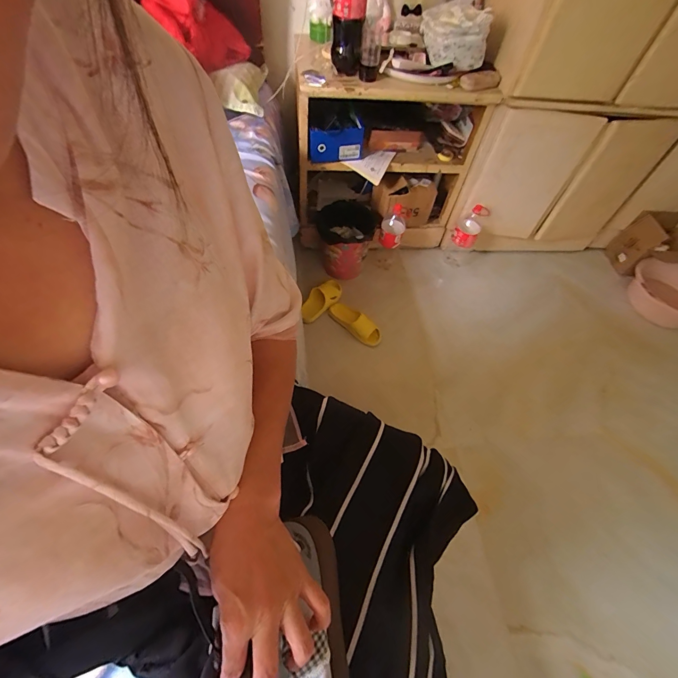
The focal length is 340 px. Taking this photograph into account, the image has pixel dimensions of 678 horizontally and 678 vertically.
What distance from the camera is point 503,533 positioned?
104.3 centimetres

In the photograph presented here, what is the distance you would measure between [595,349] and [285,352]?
5.319 feet

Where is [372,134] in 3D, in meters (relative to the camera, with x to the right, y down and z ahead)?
(0.129, -0.781, 1.292)

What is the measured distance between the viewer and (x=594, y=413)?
133.6cm

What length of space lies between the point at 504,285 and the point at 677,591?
1208 millimetres

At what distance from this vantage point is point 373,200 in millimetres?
1525

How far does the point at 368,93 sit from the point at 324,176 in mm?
477

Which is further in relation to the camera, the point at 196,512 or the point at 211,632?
the point at 211,632

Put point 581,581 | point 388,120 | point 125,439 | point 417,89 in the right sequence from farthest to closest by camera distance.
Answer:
1. point 388,120
2. point 417,89
3. point 581,581
4. point 125,439

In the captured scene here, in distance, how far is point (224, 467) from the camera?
11.69 inches

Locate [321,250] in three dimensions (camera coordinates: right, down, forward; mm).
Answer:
(-79, -408, 1563)

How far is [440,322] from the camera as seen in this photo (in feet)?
5.030

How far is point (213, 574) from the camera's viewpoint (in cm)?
30.1

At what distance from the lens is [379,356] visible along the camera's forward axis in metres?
1.434

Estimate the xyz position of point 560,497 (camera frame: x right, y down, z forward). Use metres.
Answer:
(0.722, 0.515, 1.103)

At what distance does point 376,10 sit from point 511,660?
2024mm

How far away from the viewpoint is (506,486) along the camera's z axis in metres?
1.110

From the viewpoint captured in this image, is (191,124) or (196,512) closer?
(191,124)

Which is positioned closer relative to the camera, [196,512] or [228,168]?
[228,168]

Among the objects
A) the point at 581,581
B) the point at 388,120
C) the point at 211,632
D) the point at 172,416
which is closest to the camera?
the point at 172,416

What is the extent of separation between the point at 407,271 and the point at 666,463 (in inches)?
48.53

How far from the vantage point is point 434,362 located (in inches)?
55.19

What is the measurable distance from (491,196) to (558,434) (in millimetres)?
972
